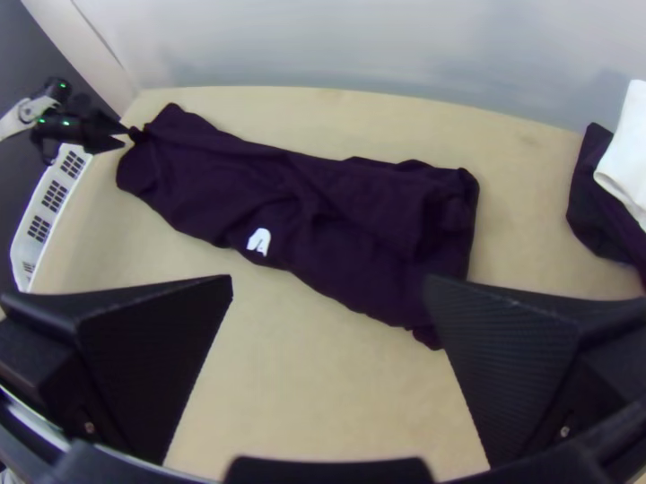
Check whether the distance from the camera to the strip at [348, 214] exceeds 70 centimetres. Yes or no?
Answer: No
Depth check: which is nearer the camera, the point at [309, 434] or the point at [361, 41]?
Answer: The point at [309, 434] is closer.
Please determine how far apart the strip at [348, 214] and the point at [432, 148] are.
Answer: Close to 15.4 centimetres.
checking depth order, the point at [176, 152] or the point at [432, 148] nearer the camera?
Answer: The point at [432, 148] is closer to the camera.
Pick the nearer of the point at [102, 22] and the point at [585, 97].
Answer: That would be the point at [585, 97].
Estimate how far from the lens the point at [261, 384] is.
Answer: It's about 31.0 centimetres away.
